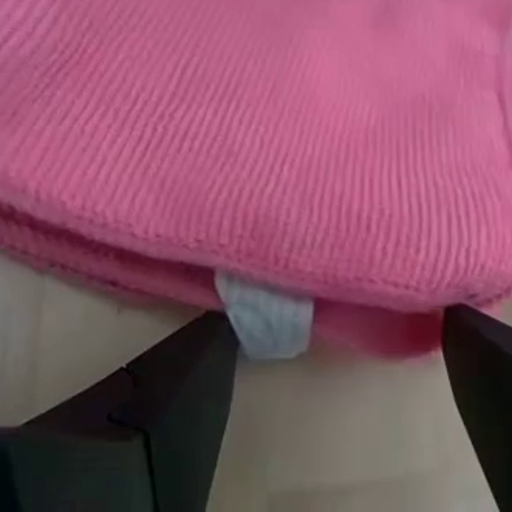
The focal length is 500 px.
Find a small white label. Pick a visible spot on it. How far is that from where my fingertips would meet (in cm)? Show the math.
Where the fingertips would meet: pixel (348, 321), depth ≈ 10.9 cm
Small white label: pixel (263, 320), depth ≈ 10.3 cm
Forward = object depth − fingertip depth = 10.3 − 10.9 = -0.6 cm
Right of the fingertips ≈ -1.8 cm
Down from the fingertips ≈ -0.1 cm
Distance = √(forward² + right² + down²) = √((-0.6)² + (-1.8)² + (-0.1)²) = 1.9 cm
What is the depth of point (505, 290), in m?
0.112
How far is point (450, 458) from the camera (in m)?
0.128
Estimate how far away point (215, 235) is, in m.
0.097
